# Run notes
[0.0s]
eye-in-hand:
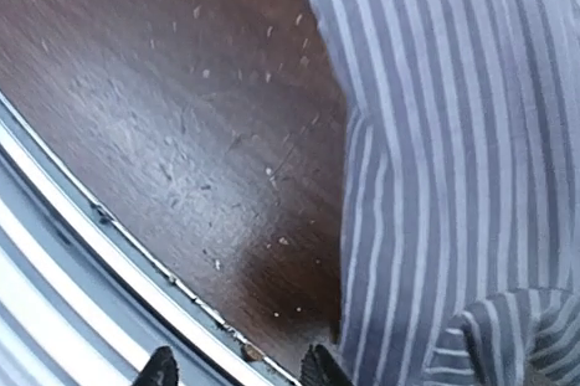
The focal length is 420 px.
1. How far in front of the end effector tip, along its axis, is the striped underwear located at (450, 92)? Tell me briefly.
Around 3.8cm to go.
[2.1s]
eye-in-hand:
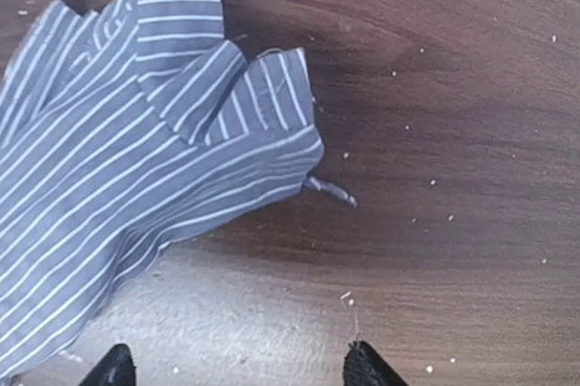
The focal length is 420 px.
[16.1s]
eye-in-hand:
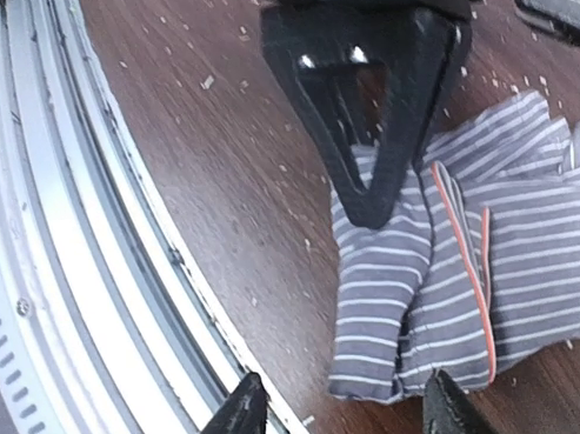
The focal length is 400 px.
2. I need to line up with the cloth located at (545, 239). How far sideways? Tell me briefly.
Best guess: 8.3cm right.
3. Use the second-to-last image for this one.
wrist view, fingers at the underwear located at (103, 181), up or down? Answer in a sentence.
Move up in the image.
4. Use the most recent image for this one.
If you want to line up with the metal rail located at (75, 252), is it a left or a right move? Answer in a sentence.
Pretty sure it's left.
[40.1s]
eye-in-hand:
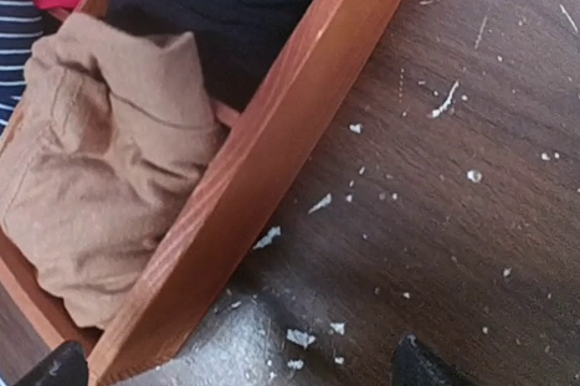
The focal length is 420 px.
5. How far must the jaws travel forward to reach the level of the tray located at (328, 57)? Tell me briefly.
Approx. 5.3cm.
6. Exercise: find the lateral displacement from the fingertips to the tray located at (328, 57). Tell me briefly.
From here, 2.5cm right.
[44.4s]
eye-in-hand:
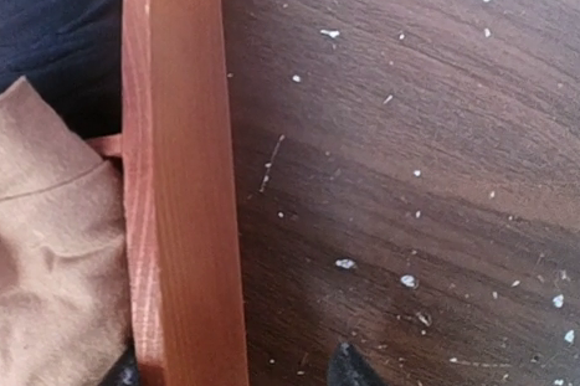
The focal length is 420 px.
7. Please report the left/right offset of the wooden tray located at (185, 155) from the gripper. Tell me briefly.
Just about 1.3cm left.
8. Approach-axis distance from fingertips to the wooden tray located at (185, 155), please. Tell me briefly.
Around 2.5cm forward.
